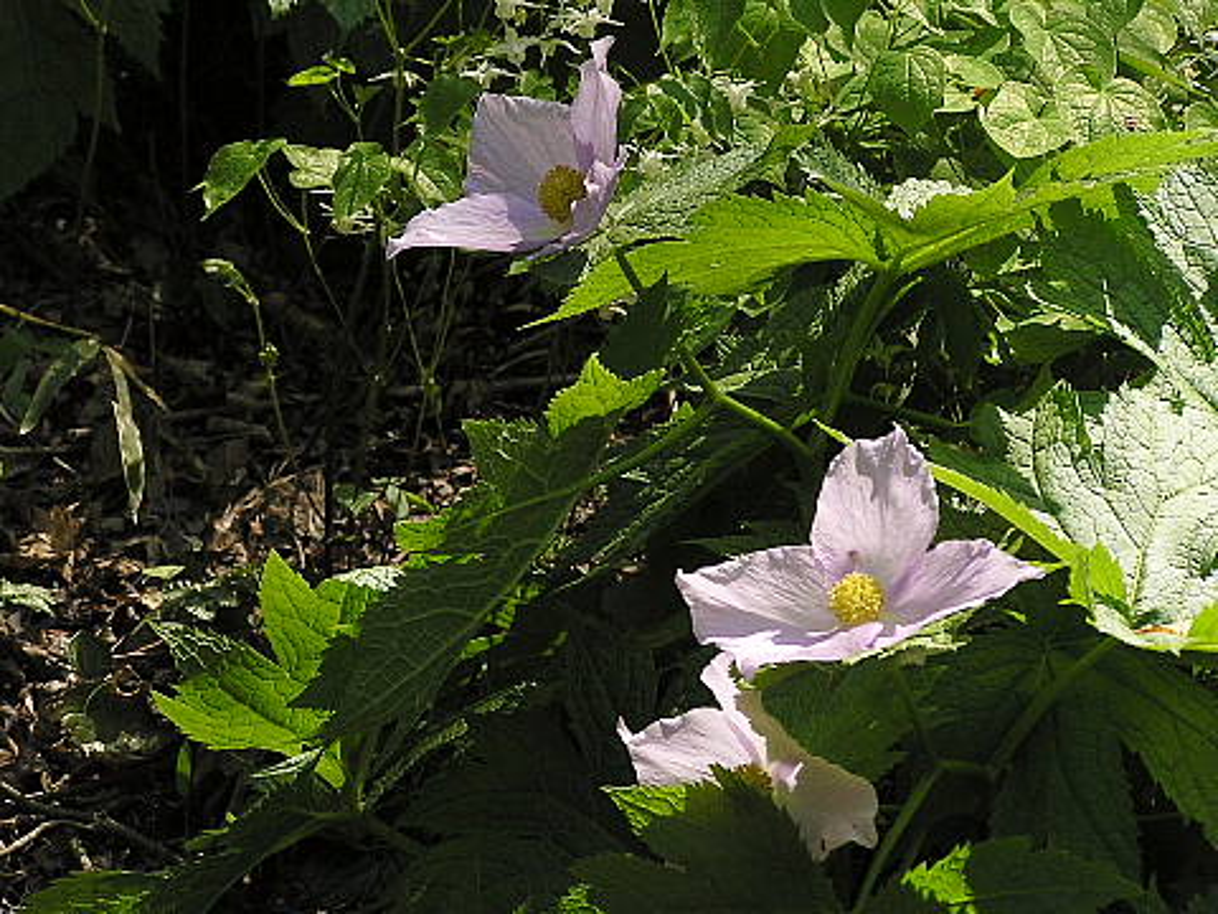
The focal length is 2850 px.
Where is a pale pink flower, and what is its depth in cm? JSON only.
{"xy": [851, 569], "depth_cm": 57.3}
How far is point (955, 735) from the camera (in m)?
0.605
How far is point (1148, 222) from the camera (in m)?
0.637
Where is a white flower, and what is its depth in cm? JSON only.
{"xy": [762, 752], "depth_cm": 59.2}
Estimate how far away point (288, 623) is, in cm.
70.2
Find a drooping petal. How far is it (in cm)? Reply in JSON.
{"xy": [478, 227], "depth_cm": 63.6}
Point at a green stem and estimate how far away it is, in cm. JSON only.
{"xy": [716, 389], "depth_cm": 64.6}
